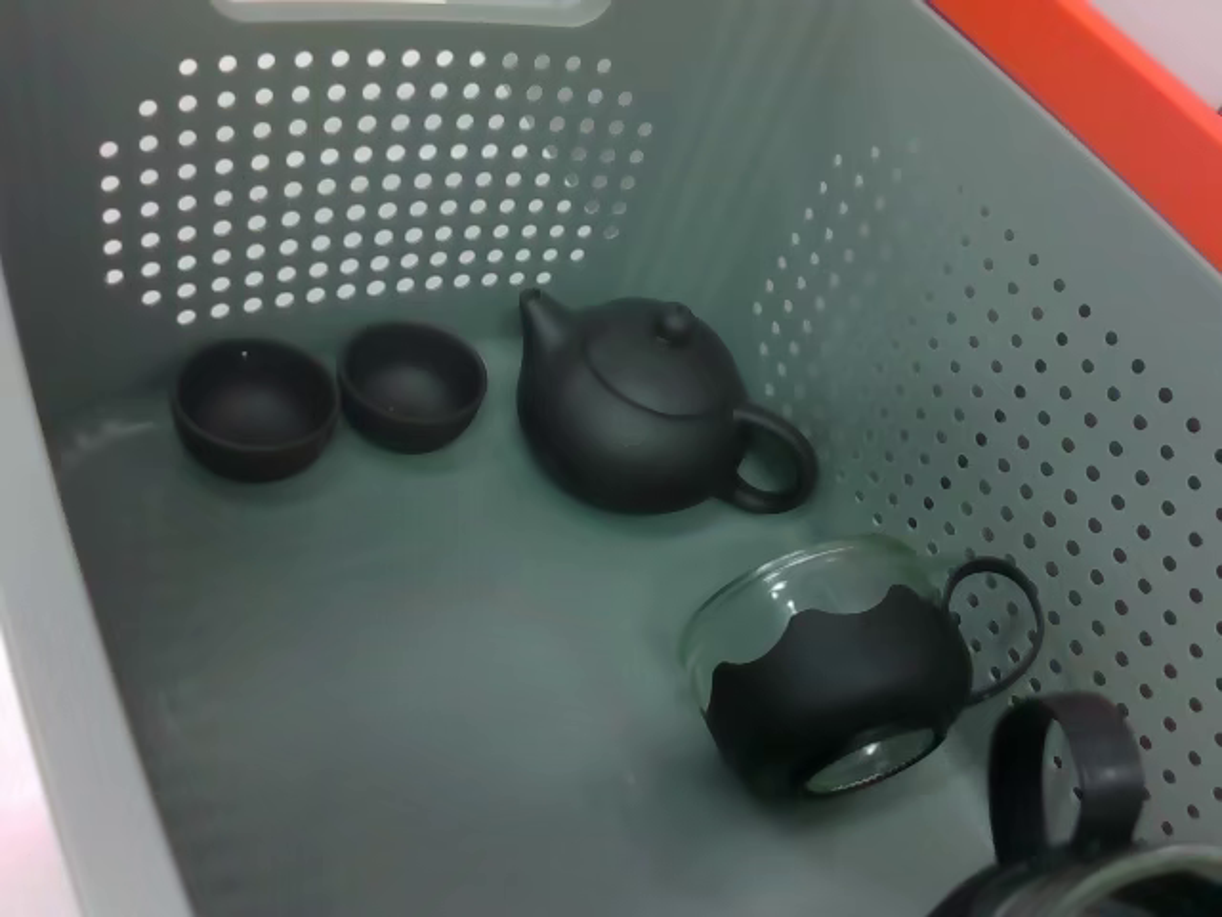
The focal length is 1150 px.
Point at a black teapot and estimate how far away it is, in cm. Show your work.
Pixel: (638, 419)
Endpoints: (517, 399), (762, 409)
Apparent size = √((762 − 517)² + (409 − 399)²) = 245 px
Actual size ≈ 8.4 cm
Distance from the camera = focal length × actual size ÷ apparent size = 1150 × 8.4 ÷ 245 = 39.4 cm
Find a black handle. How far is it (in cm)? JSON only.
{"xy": [745, 495], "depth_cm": 40.8}
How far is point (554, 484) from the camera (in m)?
0.395
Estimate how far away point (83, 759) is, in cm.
13.9
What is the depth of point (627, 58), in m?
0.353
